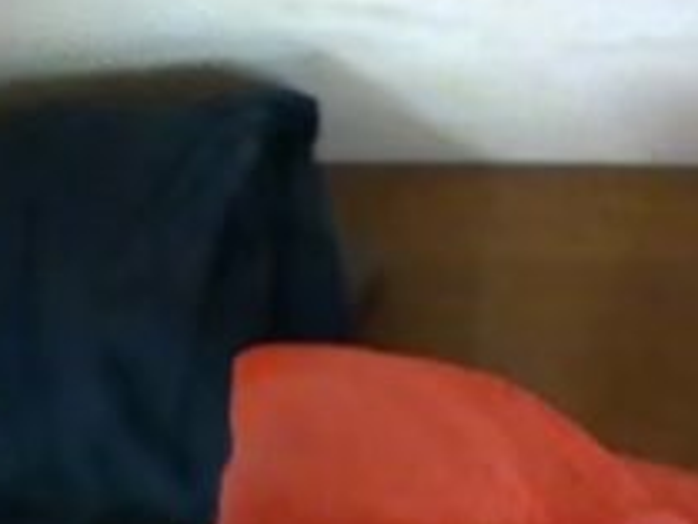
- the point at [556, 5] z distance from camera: 29 cm
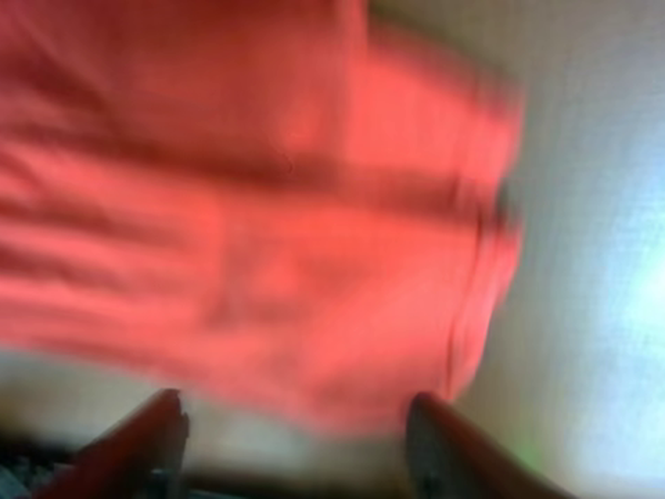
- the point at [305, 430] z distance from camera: 25 cm
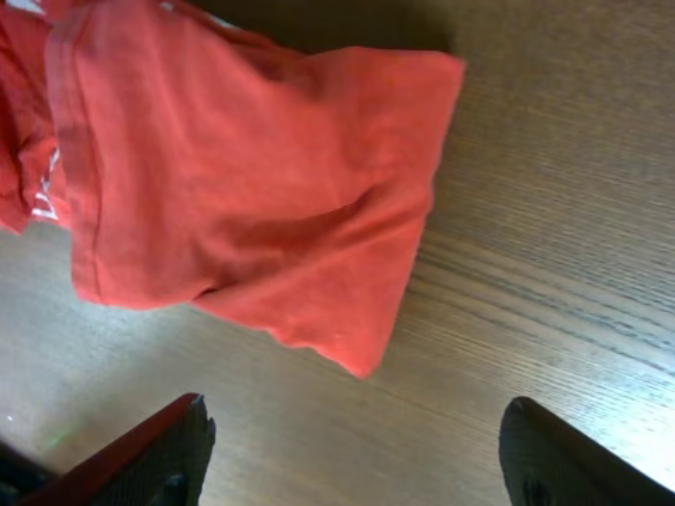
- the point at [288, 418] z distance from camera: 31 cm
